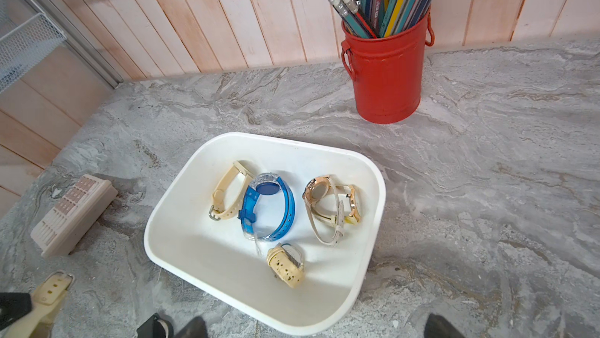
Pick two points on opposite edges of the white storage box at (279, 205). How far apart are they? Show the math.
Real size ≈ 17.1 cm
Opposite edges: (228, 303), (313, 144)
Apparent size = √((313 - 228)² + (303 - 144)²) = 180 px
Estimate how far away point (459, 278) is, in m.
0.24
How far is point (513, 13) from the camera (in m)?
0.37
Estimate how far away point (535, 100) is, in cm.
31.4
